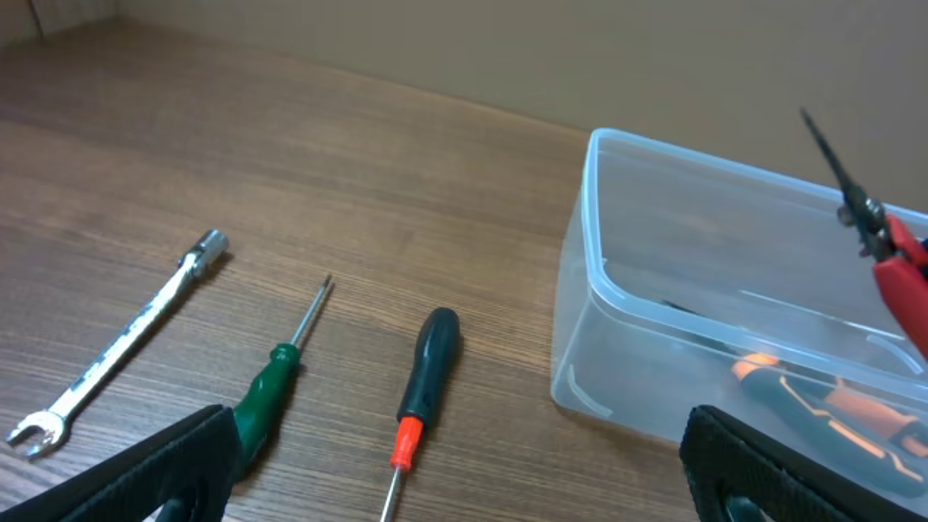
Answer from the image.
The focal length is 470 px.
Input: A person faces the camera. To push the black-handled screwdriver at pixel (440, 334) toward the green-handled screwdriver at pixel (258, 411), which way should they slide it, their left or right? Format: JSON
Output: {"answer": "right"}
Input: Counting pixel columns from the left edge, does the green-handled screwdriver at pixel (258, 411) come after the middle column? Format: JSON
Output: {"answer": "no"}
